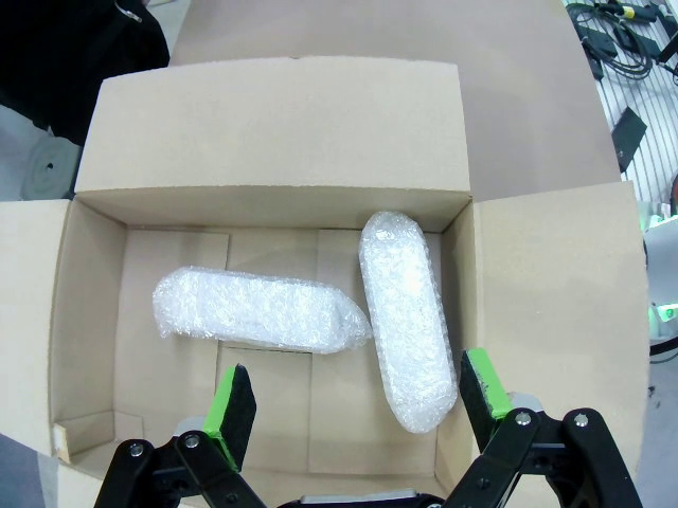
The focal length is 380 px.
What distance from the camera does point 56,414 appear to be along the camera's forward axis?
26.0 cm

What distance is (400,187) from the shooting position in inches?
11.01

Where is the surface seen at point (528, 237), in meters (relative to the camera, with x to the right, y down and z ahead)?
(0.138, -0.015, 0.255)

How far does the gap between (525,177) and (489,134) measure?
0.064 meters

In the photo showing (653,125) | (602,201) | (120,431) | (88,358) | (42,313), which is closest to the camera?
(602,201)

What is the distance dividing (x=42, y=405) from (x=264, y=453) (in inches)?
8.59

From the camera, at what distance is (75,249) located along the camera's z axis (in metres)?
0.298

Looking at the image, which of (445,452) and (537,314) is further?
(445,452)

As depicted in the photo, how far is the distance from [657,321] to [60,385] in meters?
0.816

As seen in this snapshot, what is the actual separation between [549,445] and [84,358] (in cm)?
38.1

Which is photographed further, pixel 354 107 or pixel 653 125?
pixel 653 125

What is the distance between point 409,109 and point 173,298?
244mm

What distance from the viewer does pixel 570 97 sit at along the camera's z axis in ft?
1.357

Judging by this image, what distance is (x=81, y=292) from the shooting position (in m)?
0.308

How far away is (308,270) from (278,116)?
0.495 feet

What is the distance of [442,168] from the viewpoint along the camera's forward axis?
28.0 cm

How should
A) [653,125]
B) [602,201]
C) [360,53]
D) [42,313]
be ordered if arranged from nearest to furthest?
[602,201] < [42,313] < [360,53] < [653,125]

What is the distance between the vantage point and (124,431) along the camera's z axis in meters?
0.344

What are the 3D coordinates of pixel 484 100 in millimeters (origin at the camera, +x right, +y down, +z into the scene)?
(177, -190, 411)

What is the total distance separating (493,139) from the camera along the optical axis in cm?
40.1

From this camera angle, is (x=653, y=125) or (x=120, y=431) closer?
(x=120, y=431)

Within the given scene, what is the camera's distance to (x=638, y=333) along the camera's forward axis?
0.198 meters

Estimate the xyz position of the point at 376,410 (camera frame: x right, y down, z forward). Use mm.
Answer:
(37, 145, 345)
